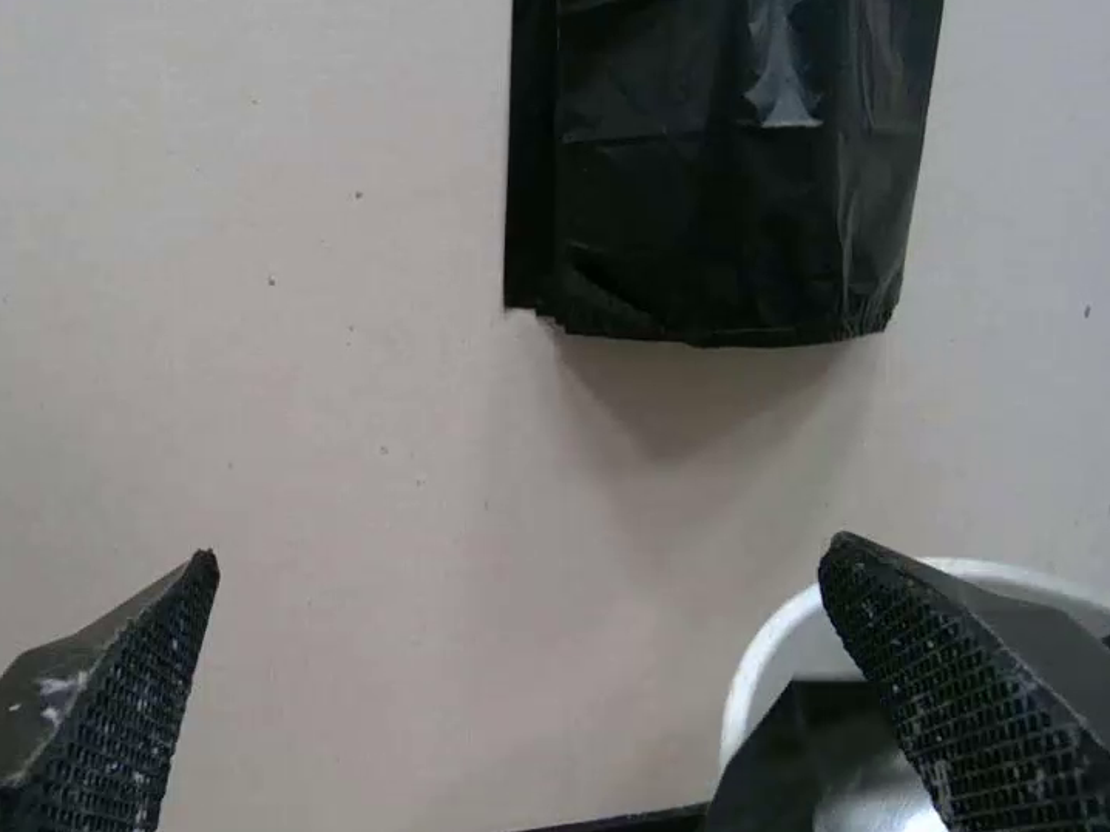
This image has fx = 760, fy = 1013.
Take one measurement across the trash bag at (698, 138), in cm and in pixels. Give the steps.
Actual size ≈ 27.8 cm
Opposite edges: (511, 133), (920, 145)
Size in pixels = √((920 - 511)² + (145 - 133)²) = 409 px
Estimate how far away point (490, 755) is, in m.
0.640
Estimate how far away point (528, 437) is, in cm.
56.5
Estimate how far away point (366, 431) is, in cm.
54.8
